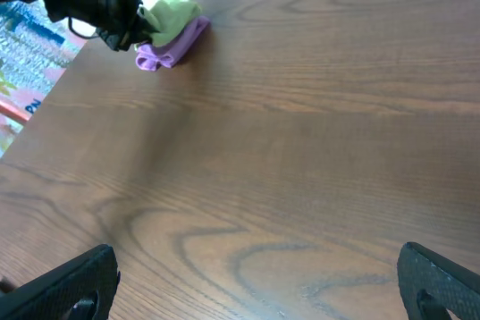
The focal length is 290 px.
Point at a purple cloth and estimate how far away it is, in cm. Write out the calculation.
Position in the image: (163, 56)
Edges: (137, 65), (198, 35)
Span in pixels = sqrt((198 - 137)**2 + (65 - 35)**2) = 68 px
Real span ~ 15.1 cm
Depth = focal length * real span / span in pixels = 290 * 15.1 / 68 = 64.4 cm
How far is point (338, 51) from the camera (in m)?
0.438
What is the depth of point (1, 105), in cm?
96.7
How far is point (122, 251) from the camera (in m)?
0.428
